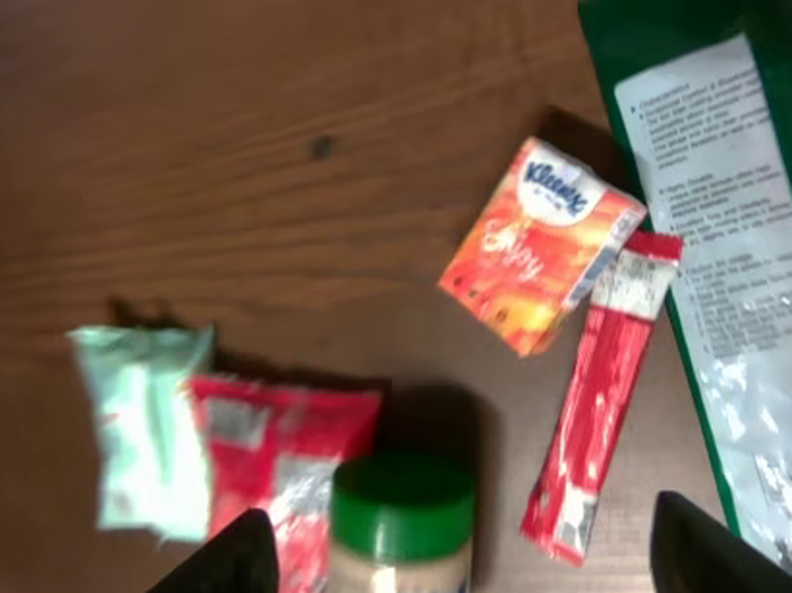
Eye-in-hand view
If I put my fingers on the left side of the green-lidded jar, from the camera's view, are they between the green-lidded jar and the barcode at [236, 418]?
yes
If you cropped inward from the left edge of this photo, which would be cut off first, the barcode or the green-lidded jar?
the barcode
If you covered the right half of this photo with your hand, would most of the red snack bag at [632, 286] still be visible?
no
